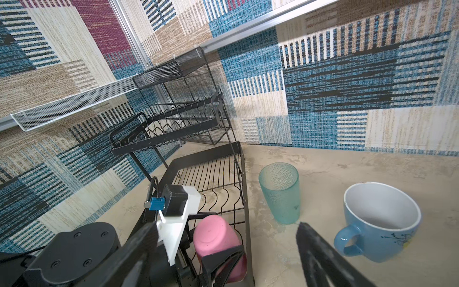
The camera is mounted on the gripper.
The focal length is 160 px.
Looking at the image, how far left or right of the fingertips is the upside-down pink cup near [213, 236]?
left 23mm

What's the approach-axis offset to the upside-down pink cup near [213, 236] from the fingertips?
about 107mm

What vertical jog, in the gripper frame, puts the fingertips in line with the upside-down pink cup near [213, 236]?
down 155mm

